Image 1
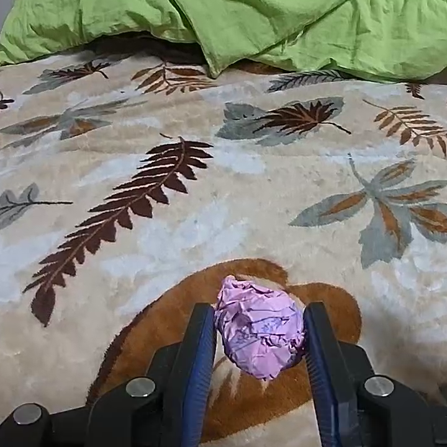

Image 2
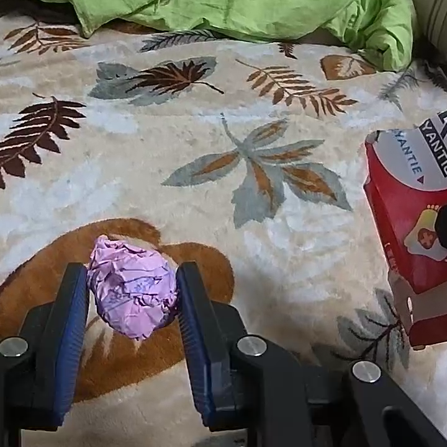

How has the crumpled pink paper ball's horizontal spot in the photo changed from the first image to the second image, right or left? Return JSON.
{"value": "left"}
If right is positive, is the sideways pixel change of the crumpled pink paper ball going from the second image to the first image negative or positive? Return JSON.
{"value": "positive"}
